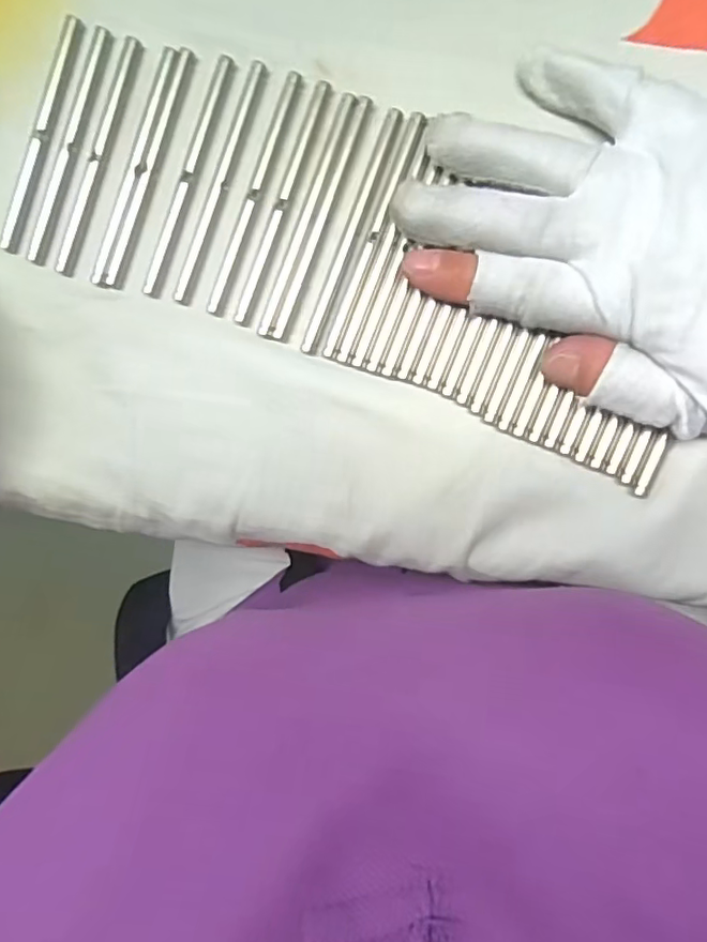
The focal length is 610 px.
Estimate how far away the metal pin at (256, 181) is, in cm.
23.2
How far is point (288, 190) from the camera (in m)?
0.228
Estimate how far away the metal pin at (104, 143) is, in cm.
23.9
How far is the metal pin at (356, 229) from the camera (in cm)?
22.7
